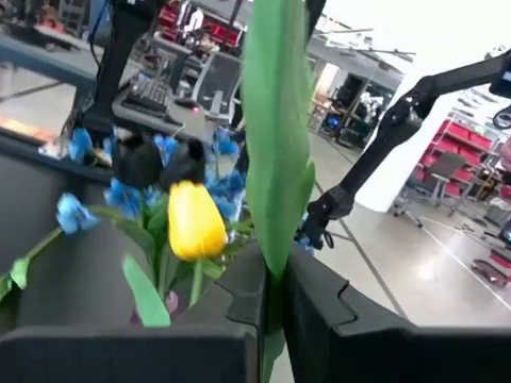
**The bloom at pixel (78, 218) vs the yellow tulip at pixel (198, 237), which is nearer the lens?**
the yellow tulip

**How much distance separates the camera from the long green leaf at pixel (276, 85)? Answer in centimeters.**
7.2 centimeters

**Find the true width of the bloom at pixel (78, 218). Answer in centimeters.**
2.9 centimeters

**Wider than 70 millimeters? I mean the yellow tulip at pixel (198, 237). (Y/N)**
N

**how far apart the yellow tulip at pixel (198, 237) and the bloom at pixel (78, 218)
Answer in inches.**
4.9 inches

